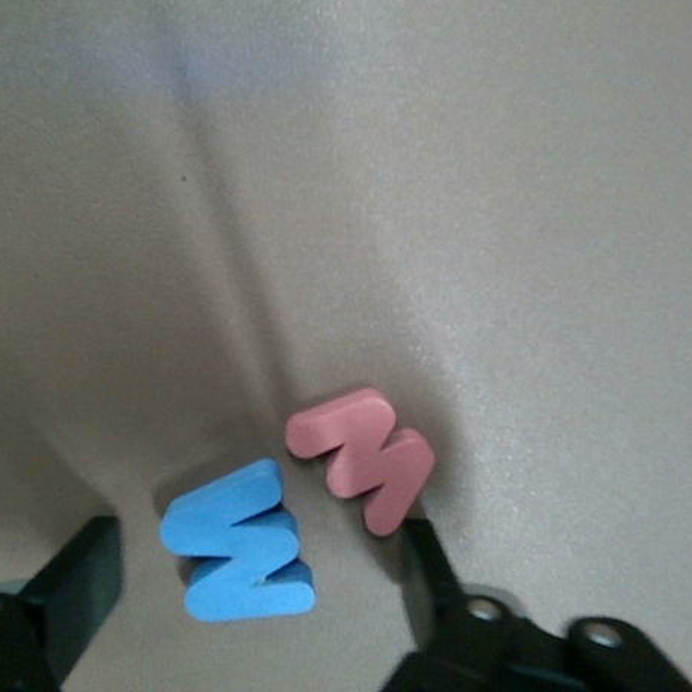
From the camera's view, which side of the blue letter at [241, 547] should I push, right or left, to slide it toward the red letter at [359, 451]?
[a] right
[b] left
[b]
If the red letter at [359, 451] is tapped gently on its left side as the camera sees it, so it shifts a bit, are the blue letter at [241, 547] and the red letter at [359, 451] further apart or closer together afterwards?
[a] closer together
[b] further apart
[b]
